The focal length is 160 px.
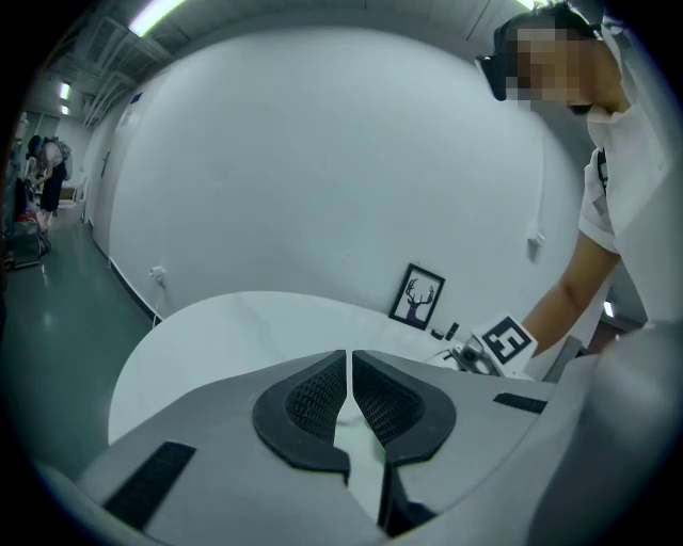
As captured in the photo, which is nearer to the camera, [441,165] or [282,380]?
[282,380]

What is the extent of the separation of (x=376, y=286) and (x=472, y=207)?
47.5 centimetres

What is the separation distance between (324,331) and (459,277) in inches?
20.63

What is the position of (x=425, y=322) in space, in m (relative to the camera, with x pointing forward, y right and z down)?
(0.539, 0.288, 0.182)

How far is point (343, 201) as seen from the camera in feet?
1.69

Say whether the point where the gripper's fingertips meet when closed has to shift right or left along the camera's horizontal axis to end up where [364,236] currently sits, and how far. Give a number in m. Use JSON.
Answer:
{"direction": "right", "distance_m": 0.055}

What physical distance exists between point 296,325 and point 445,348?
19.20 inches

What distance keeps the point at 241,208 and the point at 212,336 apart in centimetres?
52.0

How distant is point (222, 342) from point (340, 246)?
0.43 metres

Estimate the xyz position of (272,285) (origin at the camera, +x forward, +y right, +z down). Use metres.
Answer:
(0.580, -0.277, 0.048)

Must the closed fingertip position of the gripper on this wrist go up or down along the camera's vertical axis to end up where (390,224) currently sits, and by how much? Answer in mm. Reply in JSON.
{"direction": "up", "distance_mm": 216}

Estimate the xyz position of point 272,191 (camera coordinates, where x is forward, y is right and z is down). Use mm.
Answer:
(519, -264, -295)

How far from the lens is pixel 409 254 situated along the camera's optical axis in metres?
0.54

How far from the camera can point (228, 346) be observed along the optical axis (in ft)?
0.67

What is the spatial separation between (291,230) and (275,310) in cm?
31.3

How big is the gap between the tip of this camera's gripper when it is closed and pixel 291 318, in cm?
26.5

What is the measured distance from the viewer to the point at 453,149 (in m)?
0.46

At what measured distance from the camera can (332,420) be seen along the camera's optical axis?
8.1cm

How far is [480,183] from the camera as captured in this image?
470 millimetres

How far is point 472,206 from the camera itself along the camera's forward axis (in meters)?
0.49

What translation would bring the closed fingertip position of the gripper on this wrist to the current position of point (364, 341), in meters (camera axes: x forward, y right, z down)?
(0.257, 0.037, 0.112)

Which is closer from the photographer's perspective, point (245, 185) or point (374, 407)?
point (374, 407)

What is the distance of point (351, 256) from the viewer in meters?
0.55

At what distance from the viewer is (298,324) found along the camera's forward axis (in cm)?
33.0
